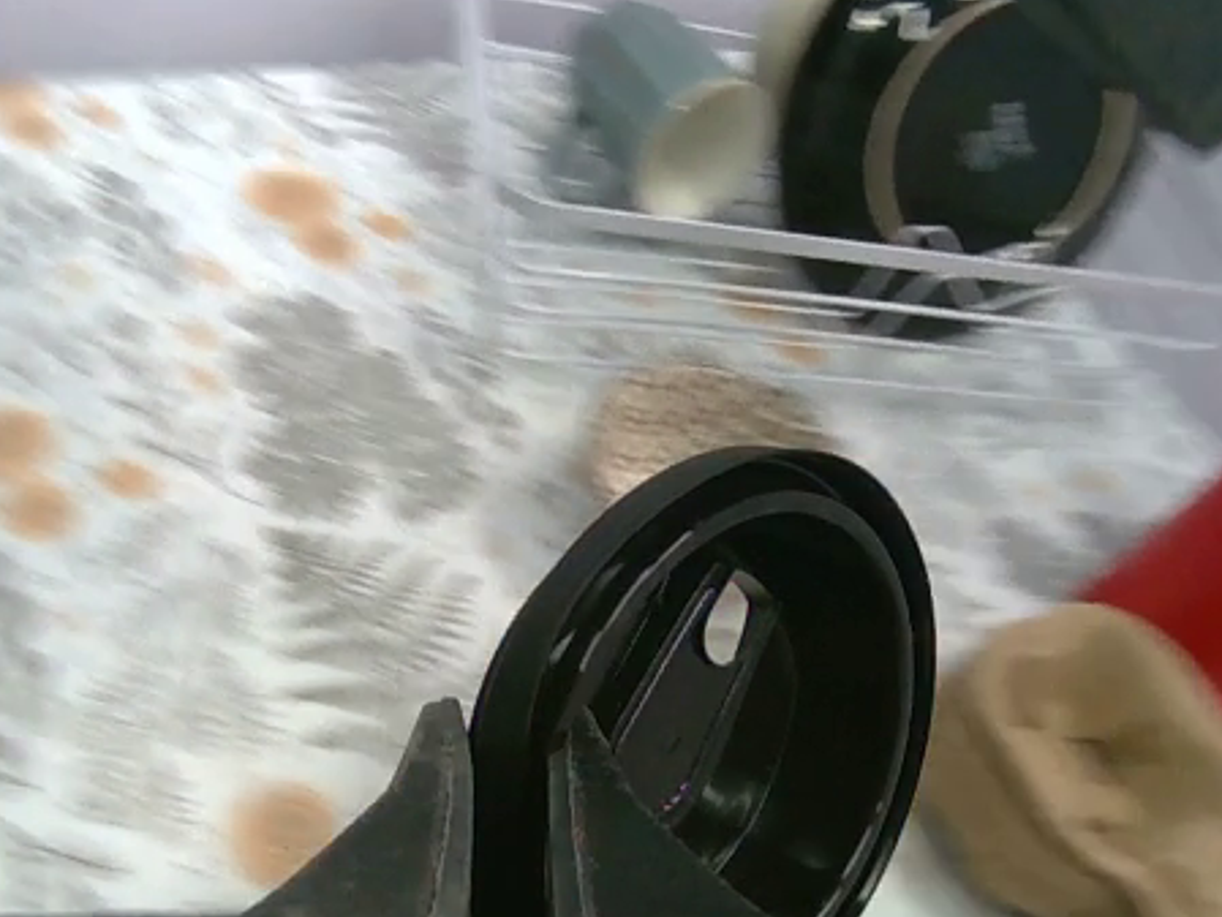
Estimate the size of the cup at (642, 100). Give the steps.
Real size ≈ 12.2 cm
Edge pixels: (575, 44), (743, 186)
Apparent size = √((743 - 575)² + (186 - 44)²) = 220 px
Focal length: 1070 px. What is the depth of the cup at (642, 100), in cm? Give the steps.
Depth = focal length · real size / apparent size = 1070 · 12.2 / 220 = 59.3 cm
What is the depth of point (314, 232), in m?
0.573
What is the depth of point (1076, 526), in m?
0.572
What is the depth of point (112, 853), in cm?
37.2
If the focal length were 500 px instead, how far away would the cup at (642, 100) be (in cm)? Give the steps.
Depth = focal length · real size / apparent size = 500 · 12.2 / 220 = 27.7 cm
